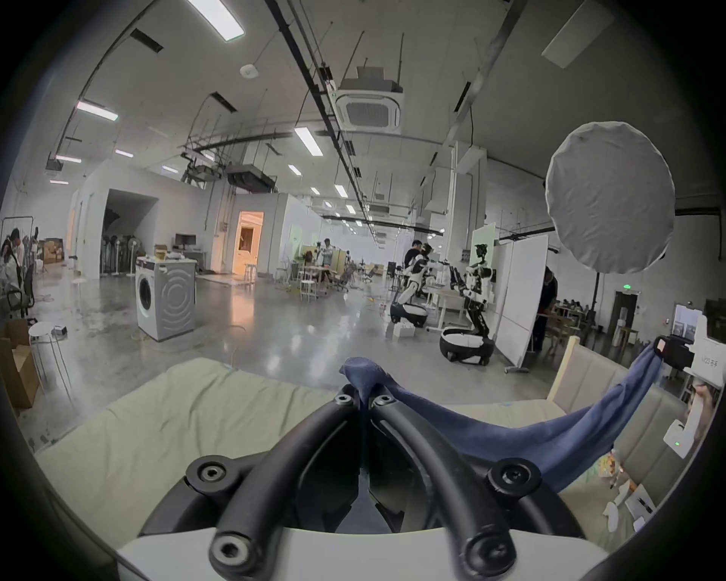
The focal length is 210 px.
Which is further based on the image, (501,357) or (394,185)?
(394,185)

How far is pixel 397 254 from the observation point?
735.1cm

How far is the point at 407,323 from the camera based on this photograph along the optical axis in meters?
3.462

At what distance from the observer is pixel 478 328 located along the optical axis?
2.520 metres

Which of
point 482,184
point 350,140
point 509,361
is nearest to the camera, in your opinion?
point 509,361

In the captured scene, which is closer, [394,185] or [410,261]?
[410,261]

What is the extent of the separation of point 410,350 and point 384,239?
5297 mm

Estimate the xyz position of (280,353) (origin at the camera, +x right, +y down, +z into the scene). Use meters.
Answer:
(-0.884, 0.667, 2.128)

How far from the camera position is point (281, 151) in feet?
20.783

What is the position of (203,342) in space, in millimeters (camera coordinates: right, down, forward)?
(-1728, 555, 1881)

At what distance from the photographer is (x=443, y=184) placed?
6.382m

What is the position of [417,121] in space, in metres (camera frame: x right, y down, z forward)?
(1.465, -4.629, 4.551)

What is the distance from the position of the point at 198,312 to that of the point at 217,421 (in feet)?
9.905

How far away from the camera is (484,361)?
2364 millimetres

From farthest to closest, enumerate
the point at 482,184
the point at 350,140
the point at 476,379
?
the point at 350,140, the point at 482,184, the point at 476,379

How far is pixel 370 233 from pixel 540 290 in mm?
6010

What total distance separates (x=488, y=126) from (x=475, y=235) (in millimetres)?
3156

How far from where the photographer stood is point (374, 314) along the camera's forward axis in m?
4.512

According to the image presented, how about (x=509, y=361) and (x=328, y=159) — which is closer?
(x=509, y=361)

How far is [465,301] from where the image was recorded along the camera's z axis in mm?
2584

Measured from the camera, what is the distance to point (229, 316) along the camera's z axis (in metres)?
2.888

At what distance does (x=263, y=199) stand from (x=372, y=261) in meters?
4.379

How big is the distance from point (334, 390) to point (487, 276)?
2.061m
